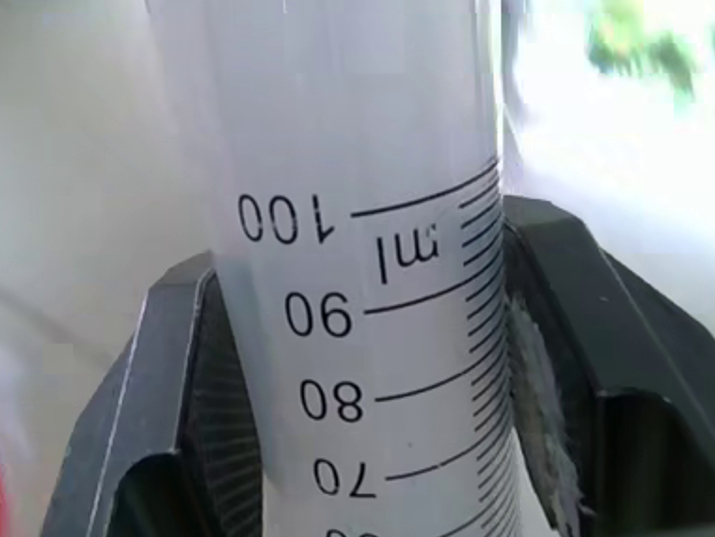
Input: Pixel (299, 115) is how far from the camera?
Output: Its depth is about 2.7 inches.
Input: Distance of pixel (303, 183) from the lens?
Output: 2.8 inches.
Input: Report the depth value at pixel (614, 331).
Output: The camera is 2.7 inches from pixel (614, 331).
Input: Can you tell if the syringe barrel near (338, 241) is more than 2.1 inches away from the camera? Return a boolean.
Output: true
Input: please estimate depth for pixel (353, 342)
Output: I'd say 3.0 inches.
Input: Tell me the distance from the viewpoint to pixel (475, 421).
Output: Somewhere near 3.4 inches.
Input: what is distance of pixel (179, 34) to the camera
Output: It's 2.7 inches away.
